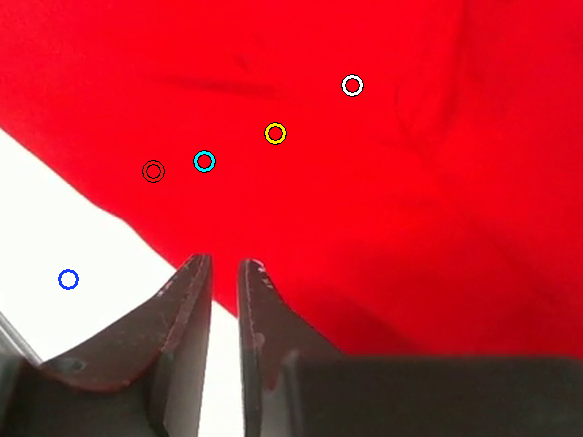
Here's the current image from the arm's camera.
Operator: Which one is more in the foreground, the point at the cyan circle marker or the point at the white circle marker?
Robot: The point at the white circle marker.
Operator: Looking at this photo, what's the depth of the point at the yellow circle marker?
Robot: 0.234 m.
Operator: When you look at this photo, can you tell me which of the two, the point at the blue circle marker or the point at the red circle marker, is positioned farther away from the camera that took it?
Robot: The point at the blue circle marker.
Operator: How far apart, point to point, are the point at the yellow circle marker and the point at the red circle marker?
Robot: 0.076 m.
